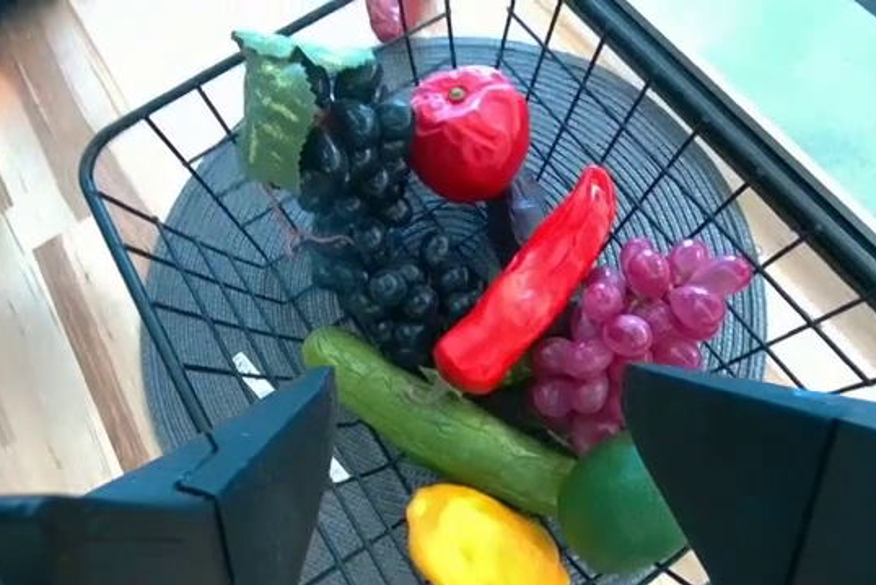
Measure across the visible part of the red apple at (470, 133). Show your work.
Physical span: about 6.8 cm
Opposite edges: (470, 65), (470, 202)
Span in the image = 202 - 65 = 137 px
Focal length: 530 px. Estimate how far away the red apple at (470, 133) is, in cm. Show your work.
Depth = focal length * physical span / span in the image = 530 * 6.8 / 137 = 26.3 cm
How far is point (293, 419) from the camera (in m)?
0.08
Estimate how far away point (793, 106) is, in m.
1.30
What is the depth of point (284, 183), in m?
0.22
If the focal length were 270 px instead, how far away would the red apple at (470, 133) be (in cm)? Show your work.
Depth = focal length * physical span / span in the image = 270 * 6.8 / 137 = 13.4 cm
